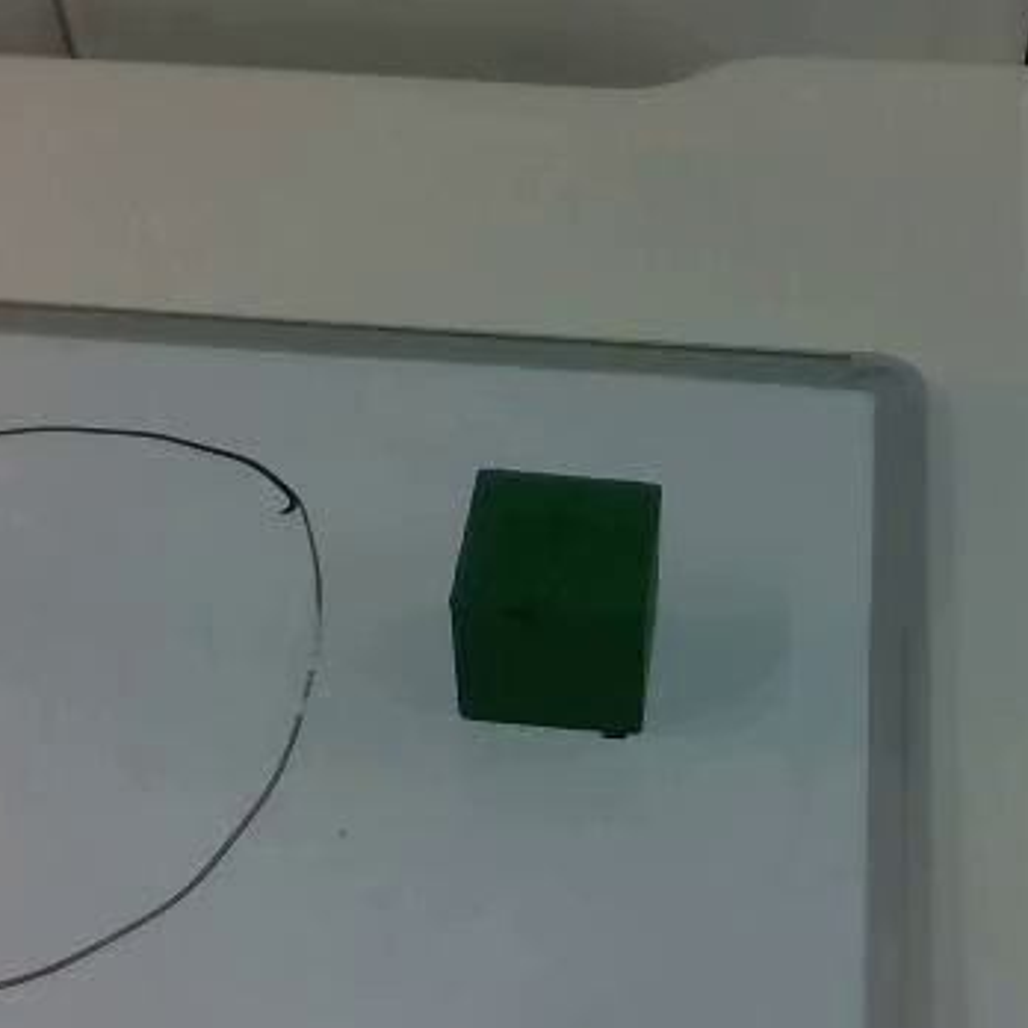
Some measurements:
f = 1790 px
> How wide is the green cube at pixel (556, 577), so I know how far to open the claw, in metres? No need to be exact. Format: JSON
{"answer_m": 0.05}
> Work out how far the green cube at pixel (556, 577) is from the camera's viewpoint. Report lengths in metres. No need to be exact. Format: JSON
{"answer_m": 0.45}
